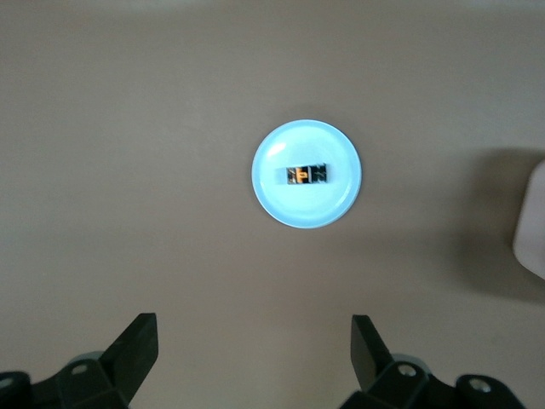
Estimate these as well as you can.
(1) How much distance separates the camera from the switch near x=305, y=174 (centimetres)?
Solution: 54.9 cm
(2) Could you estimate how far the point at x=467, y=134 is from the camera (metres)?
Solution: 0.545 m
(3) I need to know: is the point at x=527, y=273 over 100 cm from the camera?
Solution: No
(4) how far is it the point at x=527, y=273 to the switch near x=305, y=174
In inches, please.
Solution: 16.7 in
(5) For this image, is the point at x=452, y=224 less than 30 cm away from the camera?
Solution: No
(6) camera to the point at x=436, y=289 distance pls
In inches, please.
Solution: 23.2 in
